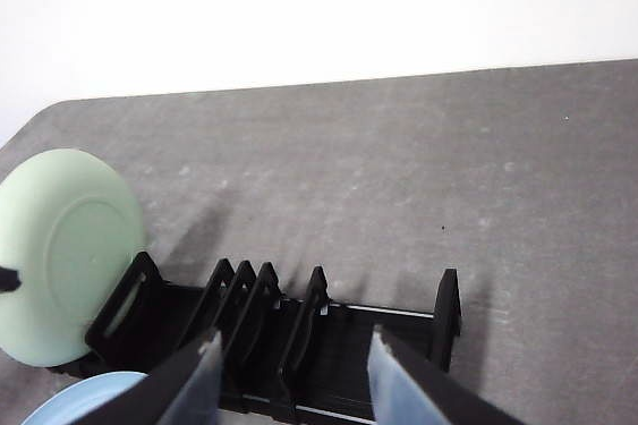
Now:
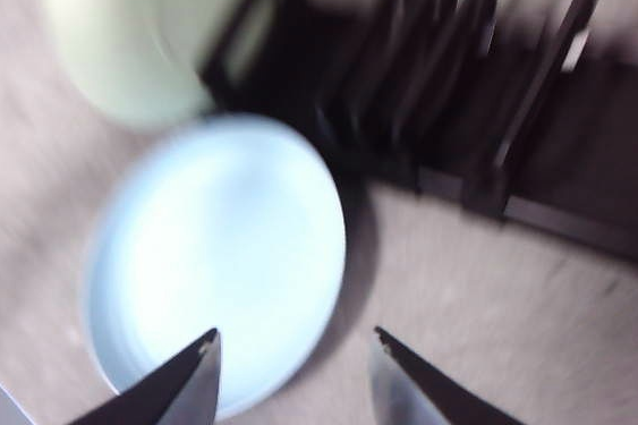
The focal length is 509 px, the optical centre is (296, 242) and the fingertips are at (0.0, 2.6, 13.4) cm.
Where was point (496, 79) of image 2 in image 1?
[286, 324]
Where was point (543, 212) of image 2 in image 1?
[319, 413]
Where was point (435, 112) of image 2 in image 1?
[250, 351]
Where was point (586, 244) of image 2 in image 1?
out of view
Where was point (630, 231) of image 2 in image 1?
[364, 416]
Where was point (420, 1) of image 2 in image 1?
[234, 278]
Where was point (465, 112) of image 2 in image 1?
[270, 350]
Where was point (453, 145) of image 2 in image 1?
[264, 374]
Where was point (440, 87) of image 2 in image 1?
[251, 332]
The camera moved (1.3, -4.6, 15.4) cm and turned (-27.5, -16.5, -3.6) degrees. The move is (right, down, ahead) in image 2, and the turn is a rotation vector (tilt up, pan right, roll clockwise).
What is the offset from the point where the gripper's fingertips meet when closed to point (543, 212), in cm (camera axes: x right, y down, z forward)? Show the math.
Match in image 1: (319, 413)
Lens distortion: small
Corrected for the turn = (319, 413) rotated by (27.5, 16.5, 3.6) degrees = (467, 169)
Disparity in x = 467 - 543 = -76 px
Pixels from centre = 467 - 296 = 171 px
Depth = (focal length × move right - pixels from centre × move ahead) / disparity = (509 × 1.3 - 171 × 15.4) / (-76) = (661.7 - 2633.4) / (-76) = -1971.7 / (-76) = 25.9 cm
Right of the camera ≈ 12.4 cm
Down from the camera ≈ -1.5 cm
From the fingertips = (right, down, depth) - fingertips = (12.4, -1.5, 25.9) - (0.0, 2.6, 13.4) = (12.4, -4.1, 12.5) cm
Between the fingers? no
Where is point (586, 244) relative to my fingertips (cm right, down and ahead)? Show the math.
Match in image 1: out of view, so can't triangulate
Depth by eye ≈ 25.0 cm
Right of the camera = (x - centre x) × depth / focal length = (586 - 296) × 25.0 / 509 = 14.2 cm
Down from the camera = (y - centre y) × depth / focal length = (244 - 242) × 25.0 / 509 = 0.1 cm
From the fingertips = (right, down, depth) - fingertips = (14.2, 0.1, 25.0) - (0.0, 2.6, 13.4) = (14.2, -2.5, 11.6) cm
Between the fingers? no
